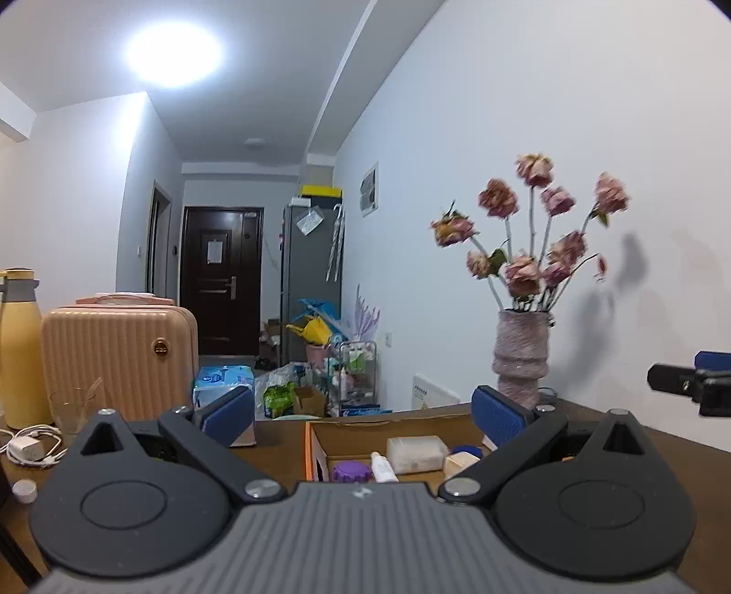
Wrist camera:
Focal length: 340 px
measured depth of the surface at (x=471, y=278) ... 128.8 cm.
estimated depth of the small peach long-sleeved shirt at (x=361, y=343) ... Not in view.
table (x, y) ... (x=274, y=450)
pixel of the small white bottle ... (x=382, y=466)
